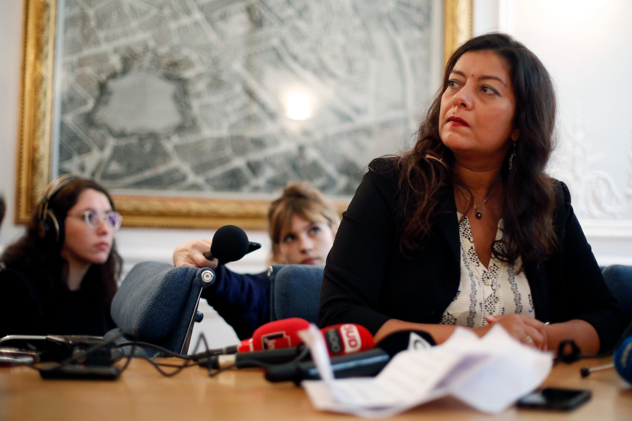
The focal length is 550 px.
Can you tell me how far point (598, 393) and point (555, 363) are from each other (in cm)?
21

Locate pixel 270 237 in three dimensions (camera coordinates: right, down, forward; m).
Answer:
(-0.19, 0.11, 2.31)

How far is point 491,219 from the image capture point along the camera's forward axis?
138cm

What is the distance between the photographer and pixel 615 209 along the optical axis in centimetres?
298

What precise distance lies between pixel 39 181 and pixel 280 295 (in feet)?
5.47

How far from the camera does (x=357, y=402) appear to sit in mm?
552

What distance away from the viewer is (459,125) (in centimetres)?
133

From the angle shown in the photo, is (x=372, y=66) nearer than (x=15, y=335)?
No

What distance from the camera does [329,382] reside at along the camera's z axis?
1.80 ft

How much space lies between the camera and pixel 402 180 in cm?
132

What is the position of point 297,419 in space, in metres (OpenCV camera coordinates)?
(-0.02, 0.21, 0.55)

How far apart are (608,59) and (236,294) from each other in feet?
8.30

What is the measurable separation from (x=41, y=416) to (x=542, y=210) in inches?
47.0

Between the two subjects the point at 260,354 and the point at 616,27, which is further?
the point at 616,27

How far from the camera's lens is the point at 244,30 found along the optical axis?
2.84 meters

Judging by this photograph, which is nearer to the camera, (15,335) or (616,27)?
(15,335)

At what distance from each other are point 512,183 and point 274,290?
2.42 feet

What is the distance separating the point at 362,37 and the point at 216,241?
1983 mm

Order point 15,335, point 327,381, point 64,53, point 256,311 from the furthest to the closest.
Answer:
1. point 64,53
2. point 256,311
3. point 15,335
4. point 327,381

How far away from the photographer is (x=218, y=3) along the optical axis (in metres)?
2.82

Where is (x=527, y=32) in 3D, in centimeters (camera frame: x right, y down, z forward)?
(116, -98, 300)

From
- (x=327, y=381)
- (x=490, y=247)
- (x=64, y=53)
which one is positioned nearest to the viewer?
(x=327, y=381)

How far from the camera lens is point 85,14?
107 inches
